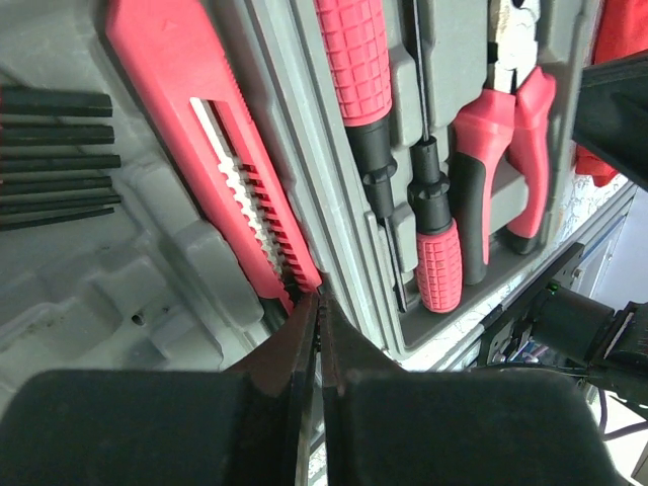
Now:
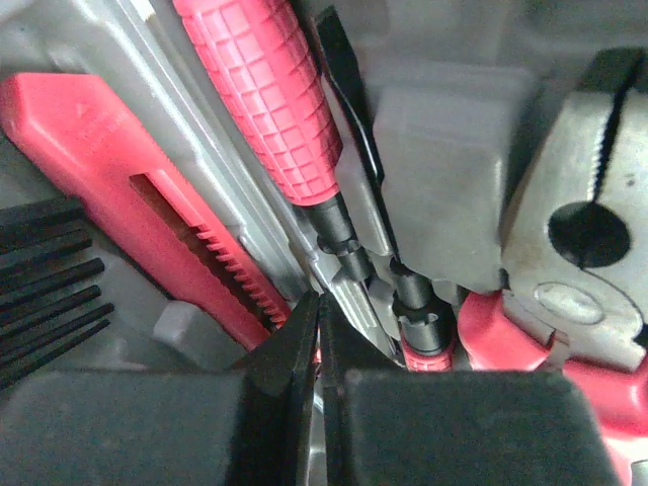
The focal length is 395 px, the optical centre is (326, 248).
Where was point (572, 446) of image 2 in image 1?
on the gripper
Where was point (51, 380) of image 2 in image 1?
on the gripper
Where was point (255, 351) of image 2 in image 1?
on the gripper
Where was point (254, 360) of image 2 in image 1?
on the gripper
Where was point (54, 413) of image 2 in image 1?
on the gripper
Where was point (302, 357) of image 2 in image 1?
on the gripper
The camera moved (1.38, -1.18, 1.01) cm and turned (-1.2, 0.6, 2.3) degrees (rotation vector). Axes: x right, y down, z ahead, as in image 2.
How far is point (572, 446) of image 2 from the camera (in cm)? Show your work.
In image 1: it moves with the camera, so can't triangulate
Depth by eye ≈ 3.0 cm
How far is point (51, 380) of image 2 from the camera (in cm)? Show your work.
In image 1: it moves with the camera, so can't triangulate
Depth by eye ≈ 3.3 cm
